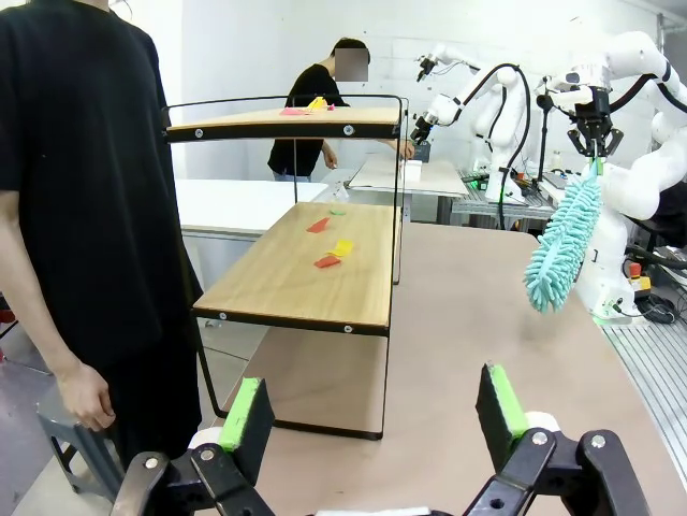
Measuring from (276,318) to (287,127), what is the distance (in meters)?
0.179

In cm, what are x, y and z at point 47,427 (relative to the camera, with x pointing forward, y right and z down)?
(93.5, -100.8, 49.4)

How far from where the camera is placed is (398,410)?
18.45 inches

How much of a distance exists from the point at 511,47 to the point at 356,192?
2370mm

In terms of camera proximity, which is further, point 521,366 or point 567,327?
point 567,327

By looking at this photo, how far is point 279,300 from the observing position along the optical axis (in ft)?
1.290

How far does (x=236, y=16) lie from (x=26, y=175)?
2.302 metres

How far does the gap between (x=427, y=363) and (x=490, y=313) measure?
0.198m

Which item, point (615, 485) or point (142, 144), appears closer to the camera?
point (615, 485)

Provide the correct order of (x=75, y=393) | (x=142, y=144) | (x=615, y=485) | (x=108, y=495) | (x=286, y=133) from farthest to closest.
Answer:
(x=108, y=495) > (x=142, y=144) > (x=75, y=393) > (x=286, y=133) > (x=615, y=485)

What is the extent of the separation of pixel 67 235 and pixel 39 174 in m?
0.096

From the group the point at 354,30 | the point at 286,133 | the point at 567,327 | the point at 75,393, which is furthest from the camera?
the point at 354,30

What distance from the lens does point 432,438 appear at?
16.71 inches

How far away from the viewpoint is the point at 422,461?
1.293ft

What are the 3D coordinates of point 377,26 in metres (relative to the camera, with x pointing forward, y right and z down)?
(2.955, 0.229, -2.240)

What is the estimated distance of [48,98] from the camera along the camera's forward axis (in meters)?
0.355

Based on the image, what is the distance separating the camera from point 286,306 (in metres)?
0.382

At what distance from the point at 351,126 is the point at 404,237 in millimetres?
752

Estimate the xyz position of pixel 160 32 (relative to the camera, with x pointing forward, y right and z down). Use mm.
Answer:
(1477, -940, -1205)

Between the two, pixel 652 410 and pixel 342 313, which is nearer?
pixel 342 313

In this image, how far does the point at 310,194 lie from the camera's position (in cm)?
144.2

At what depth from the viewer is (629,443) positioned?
1.248 ft

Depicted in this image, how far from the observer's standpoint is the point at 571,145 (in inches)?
120.99
